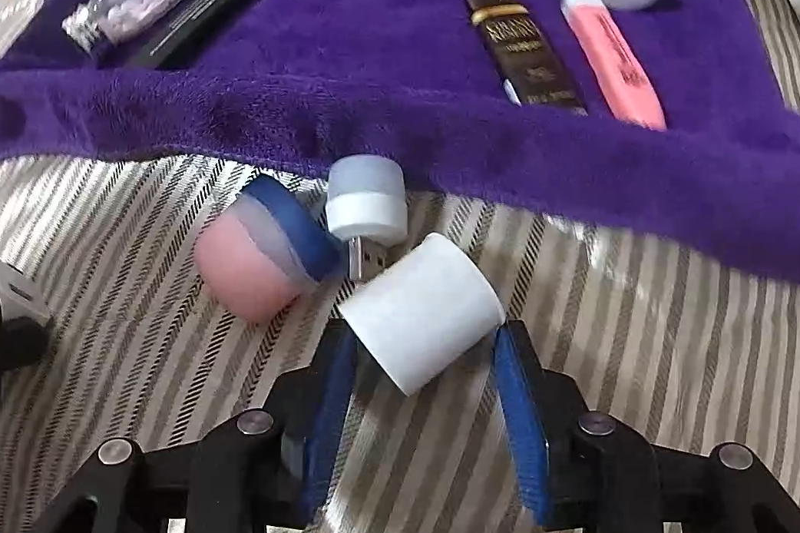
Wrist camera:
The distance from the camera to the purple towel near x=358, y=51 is 17.5 cm.
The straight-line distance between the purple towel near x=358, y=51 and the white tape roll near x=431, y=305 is 11.1 cm.
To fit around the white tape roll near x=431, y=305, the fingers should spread 3.2 cm.
